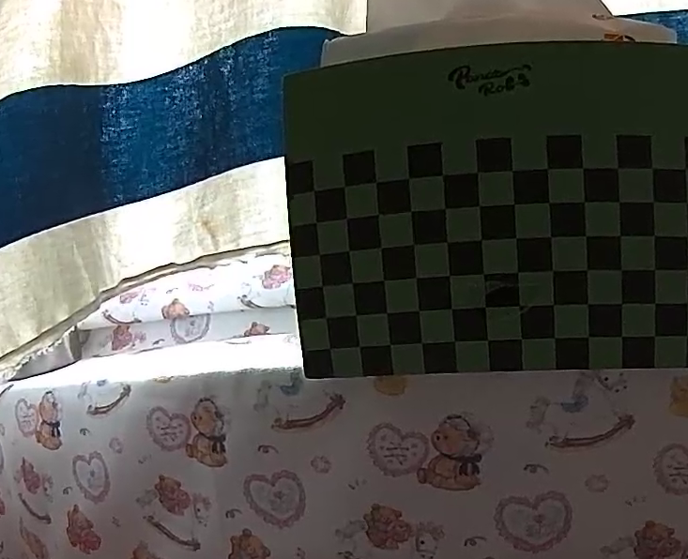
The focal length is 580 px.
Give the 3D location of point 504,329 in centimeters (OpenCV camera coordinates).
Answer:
(6.2, 1.9, 21.6)

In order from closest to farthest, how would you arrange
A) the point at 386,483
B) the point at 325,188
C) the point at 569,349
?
the point at 569,349 → the point at 325,188 → the point at 386,483

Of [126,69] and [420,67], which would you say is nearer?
[420,67]

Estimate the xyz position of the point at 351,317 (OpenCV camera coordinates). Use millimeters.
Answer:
(3, 15, 237)

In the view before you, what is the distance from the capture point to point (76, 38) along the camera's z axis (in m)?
0.242

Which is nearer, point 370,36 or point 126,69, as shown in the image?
point 370,36

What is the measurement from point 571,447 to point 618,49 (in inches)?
6.76

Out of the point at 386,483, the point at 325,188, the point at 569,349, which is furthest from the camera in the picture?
the point at 386,483

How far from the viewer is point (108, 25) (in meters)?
0.256

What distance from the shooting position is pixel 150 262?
29.1 centimetres

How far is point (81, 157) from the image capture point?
0.254m

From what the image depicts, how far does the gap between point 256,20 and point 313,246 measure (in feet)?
0.400

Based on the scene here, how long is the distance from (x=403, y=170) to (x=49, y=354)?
0.328m

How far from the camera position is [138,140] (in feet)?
0.920

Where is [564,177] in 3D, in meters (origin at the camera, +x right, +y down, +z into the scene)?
(0.079, -0.041, 0.203)

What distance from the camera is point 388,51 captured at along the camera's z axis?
0.777 ft

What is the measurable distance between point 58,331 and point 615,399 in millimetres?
246

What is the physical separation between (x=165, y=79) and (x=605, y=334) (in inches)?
9.49

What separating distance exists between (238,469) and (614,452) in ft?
0.618

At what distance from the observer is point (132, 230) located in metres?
0.286

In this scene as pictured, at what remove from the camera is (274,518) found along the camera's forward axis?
28.3 centimetres

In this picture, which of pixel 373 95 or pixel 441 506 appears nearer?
pixel 373 95

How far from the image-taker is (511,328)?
0.215 m
